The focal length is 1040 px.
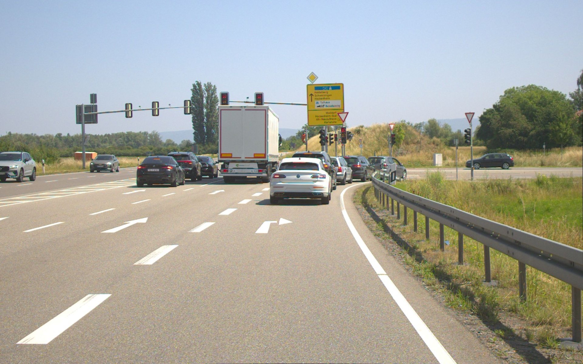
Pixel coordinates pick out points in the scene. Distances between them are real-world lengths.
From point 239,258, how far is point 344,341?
22.4 feet

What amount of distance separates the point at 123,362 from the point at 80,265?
22.5 feet

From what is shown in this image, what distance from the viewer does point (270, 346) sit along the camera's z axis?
27.2 feet

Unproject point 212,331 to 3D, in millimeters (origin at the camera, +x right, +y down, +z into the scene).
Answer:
(-667, 1317, 8972)

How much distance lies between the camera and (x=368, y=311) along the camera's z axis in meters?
10.2

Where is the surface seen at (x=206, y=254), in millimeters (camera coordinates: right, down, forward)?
(-1243, 1141, 15559)

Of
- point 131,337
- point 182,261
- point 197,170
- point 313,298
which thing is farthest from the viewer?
point 197,170

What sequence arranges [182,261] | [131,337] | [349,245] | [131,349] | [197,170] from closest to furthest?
1. [131,349]
2. [131,337]
3. [182,261]
4. [349,245]
5. [197,170]

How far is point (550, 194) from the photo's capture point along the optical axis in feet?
213

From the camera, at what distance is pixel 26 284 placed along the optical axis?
479 inches

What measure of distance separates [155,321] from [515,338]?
3211 millimetres

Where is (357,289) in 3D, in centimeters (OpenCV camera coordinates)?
(77, 125, 1176)

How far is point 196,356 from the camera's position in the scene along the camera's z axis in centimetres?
788

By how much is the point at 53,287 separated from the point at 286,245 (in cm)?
608

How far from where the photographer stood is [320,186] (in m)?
30.7

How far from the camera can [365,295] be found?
11.4m

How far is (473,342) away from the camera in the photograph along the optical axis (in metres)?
8.52

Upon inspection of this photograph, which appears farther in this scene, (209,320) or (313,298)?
(313,298)

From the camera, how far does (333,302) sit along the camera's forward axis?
10814 mm

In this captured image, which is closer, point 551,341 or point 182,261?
point 551,341

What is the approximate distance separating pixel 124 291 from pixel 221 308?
5.53 feet

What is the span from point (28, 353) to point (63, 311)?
2.08 meters

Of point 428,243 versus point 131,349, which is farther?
point 428,243
